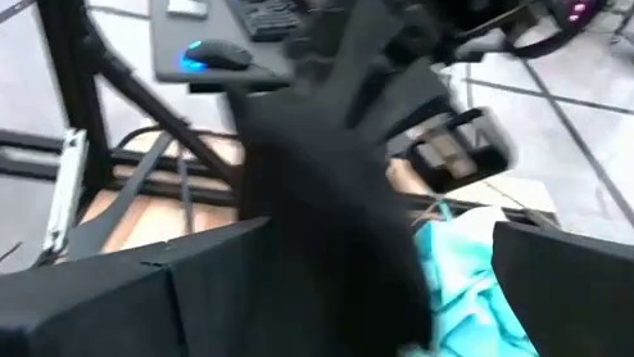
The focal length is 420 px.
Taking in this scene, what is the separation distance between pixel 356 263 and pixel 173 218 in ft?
1.754

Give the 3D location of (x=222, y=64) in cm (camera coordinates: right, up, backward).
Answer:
(-18.1, 22.0, -80.9)

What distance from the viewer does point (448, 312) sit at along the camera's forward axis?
0.419 meters

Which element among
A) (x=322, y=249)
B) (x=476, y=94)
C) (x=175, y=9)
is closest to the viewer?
(x=322, y=249)

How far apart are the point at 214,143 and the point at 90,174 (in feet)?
0.669

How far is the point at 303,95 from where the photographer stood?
17.0 centimetres

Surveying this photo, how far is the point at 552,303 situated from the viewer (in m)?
0.082

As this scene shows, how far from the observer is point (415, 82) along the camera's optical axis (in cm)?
19.1

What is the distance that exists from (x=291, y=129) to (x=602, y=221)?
2.554m

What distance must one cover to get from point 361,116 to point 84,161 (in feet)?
1.712

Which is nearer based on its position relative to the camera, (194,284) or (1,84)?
(194,284)

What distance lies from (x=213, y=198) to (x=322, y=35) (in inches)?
19.18

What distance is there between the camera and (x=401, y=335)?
0.436ft

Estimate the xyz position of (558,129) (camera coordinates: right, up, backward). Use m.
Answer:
(1.724, 0.351, -2.820)

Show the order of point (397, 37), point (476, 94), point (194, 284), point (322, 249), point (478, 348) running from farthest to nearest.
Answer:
point (476, 94) > point (478, 348) > point (397, 37) > point (322, 249) > point (194, 284)

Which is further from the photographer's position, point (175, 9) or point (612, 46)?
point (612, 46)

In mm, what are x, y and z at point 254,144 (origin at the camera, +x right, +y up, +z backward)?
(-20, 11, -137)

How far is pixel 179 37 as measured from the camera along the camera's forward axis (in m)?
0.866

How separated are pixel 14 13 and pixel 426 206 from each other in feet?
9.876

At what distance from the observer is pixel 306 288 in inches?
5.27

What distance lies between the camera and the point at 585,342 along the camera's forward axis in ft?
0.241

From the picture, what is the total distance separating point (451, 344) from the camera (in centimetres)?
41.3

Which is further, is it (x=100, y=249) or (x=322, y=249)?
(x=100, y=249)
